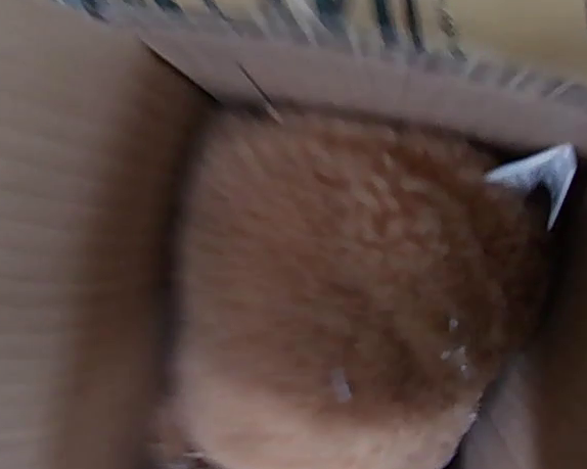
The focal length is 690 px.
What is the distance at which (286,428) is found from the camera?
0.623ft

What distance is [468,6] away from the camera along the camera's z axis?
1.571 feet

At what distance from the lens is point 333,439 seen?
187mm

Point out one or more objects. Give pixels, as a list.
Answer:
- plush toy (353, 293)

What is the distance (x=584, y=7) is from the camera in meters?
0.425

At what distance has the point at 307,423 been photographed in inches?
7.34

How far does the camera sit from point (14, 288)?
151 mm
